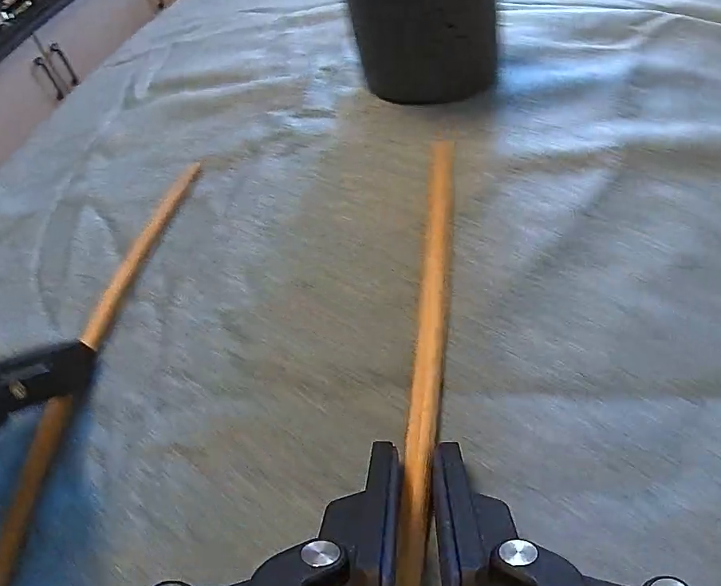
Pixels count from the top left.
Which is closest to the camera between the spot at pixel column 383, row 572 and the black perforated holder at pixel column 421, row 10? spot at pixel column 383, row 572
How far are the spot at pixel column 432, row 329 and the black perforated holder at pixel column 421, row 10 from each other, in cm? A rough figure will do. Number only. 14
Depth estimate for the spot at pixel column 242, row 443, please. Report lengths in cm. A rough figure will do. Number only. 14
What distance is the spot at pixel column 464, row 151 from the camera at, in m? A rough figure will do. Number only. 0.20
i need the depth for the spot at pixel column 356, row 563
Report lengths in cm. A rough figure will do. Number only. 8
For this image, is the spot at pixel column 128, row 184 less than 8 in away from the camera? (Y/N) N.
